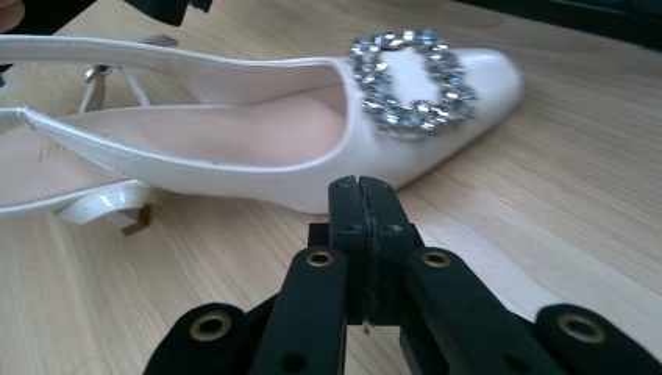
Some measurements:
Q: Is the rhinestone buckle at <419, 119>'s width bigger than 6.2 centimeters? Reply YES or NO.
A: NO
